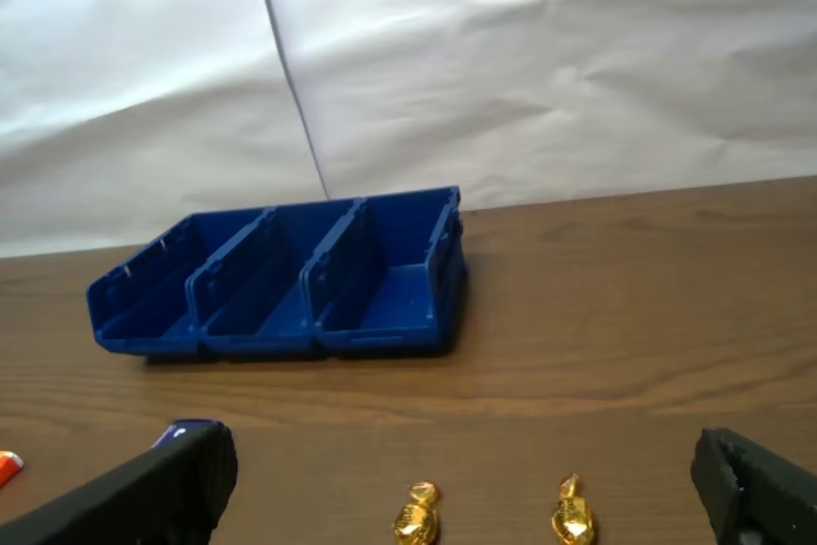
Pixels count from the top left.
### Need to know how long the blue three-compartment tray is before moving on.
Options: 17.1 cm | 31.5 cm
31.5 cm

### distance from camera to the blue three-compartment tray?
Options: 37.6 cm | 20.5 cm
37.6 cm

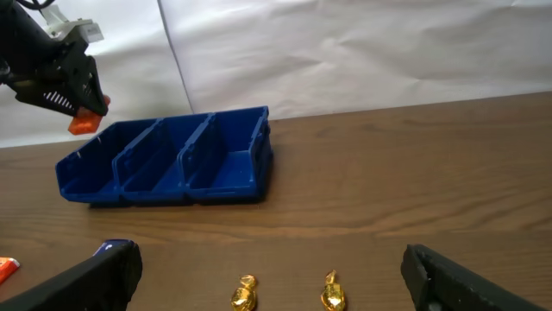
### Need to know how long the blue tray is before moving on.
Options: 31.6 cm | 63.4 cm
31.6 cm

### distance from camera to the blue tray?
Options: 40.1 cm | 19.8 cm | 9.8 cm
40.1 cm

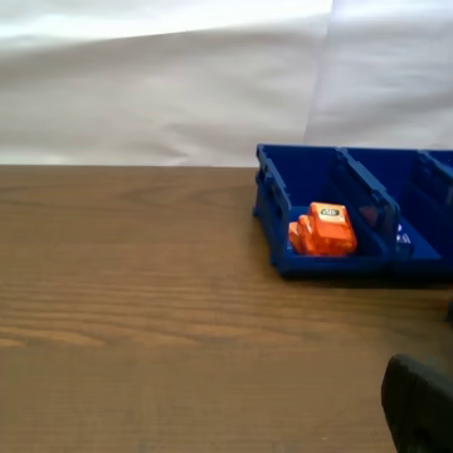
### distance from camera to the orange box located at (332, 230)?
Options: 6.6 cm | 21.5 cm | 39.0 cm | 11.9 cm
39.0 cm

